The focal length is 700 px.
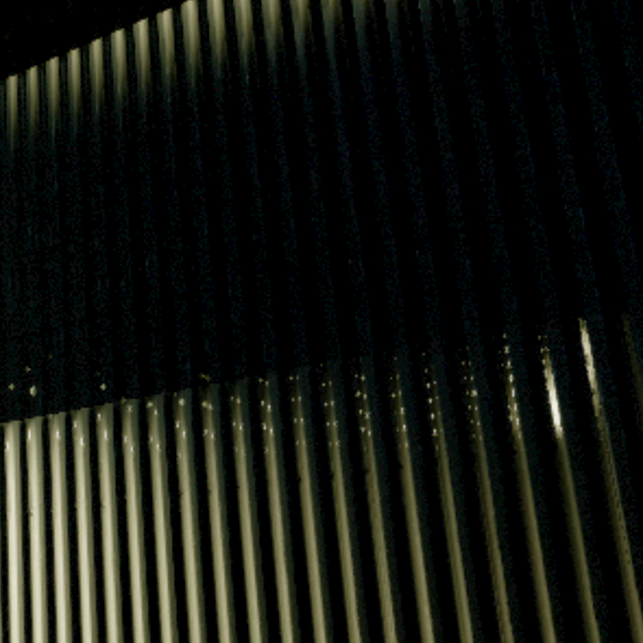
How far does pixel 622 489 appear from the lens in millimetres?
1491

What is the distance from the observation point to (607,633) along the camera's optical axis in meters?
1.42

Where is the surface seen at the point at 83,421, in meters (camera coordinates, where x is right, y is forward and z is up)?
(-0.68, 1.93, -0.29)

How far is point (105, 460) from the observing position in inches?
73.7

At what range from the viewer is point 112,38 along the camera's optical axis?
2.26m

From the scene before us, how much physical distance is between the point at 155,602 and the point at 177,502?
10.6 inches

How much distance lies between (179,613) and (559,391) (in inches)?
41.9

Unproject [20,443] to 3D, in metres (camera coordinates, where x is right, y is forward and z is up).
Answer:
(-0.90, 1.97, -0.37)

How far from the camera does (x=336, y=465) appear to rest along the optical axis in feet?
5.51

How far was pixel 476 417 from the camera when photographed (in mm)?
1617

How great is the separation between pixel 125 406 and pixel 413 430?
2.64ft

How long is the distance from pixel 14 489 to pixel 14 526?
110 mm

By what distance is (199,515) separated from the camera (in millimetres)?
1746

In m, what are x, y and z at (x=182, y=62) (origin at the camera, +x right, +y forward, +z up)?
(-0.42, 2.14, 0.74)

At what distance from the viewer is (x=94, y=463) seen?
188 cm

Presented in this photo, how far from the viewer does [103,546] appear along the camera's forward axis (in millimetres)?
1803
